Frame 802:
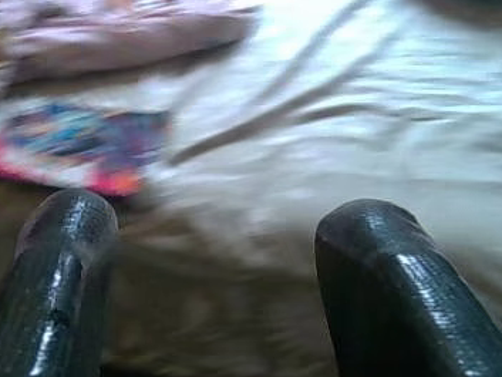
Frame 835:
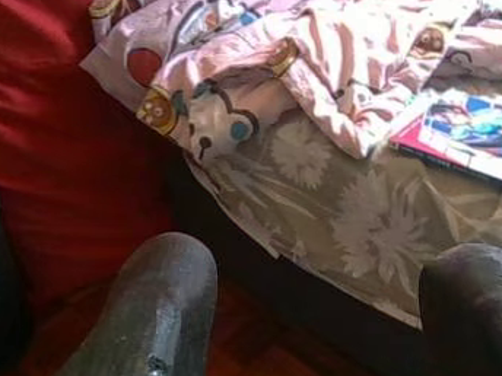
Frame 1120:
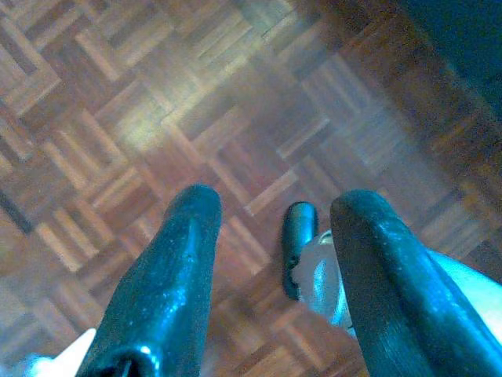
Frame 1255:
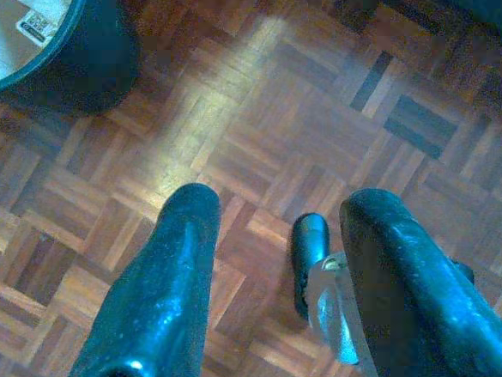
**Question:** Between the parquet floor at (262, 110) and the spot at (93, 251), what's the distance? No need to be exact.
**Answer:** Approx. 17 inches.

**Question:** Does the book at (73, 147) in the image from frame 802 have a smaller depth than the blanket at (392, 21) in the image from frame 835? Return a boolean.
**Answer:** True

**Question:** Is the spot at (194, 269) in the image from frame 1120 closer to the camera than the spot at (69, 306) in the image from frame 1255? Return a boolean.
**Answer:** True

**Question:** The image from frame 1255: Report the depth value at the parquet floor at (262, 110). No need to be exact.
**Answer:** Approx. 26 inches.

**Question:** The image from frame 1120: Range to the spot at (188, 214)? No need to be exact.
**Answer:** Approx. 3 inches.

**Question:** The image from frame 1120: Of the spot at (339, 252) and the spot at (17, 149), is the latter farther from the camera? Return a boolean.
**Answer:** True

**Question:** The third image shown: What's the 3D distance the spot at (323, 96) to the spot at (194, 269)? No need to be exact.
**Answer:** Approx. 26 inches.

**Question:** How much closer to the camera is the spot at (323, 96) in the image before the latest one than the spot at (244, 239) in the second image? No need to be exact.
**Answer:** 14 inches.

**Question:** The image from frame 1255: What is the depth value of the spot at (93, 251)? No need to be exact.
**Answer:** Approx. 27 inches.

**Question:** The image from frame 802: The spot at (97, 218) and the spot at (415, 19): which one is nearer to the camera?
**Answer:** The spot at (97, 218).

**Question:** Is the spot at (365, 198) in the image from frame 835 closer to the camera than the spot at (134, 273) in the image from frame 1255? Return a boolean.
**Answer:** False

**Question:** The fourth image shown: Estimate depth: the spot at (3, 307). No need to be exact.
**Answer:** Approx. 27 inches.

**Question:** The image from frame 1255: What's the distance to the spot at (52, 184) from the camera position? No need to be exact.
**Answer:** Approx. 27 inches.

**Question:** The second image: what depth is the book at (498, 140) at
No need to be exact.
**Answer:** Approx. 28 inches.

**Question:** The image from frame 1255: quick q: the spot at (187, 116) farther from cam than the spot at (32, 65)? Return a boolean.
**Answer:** True

